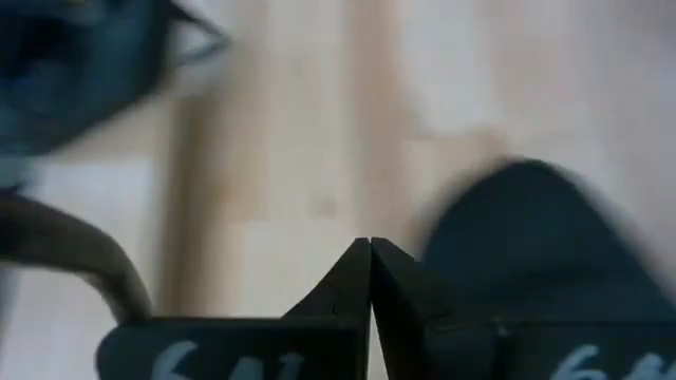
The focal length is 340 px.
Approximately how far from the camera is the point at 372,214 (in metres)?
0.19

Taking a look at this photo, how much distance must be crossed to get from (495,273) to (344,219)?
83 mm

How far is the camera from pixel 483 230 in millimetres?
152

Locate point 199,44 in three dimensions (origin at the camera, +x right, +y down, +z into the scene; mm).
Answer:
(-131, -139, 316)

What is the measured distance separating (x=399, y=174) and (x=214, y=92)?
0.19 m

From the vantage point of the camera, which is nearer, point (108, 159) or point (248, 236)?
point (248, 236)

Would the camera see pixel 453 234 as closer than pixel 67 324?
Yes

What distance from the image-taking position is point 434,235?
0.539 ft

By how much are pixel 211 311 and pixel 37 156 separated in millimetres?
245

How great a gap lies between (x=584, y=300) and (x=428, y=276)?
0.305 feet

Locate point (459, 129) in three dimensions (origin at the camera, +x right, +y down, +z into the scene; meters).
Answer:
(0.061, -0.033, 0.173)

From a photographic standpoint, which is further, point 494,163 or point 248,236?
point 248,236

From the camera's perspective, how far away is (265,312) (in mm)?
204

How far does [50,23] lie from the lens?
0.28 metres

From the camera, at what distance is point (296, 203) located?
0.701 feet

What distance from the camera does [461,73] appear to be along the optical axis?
18.0 cm

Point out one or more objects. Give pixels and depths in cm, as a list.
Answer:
- slide (528, 232): 14.2 cm

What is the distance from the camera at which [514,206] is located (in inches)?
5.79
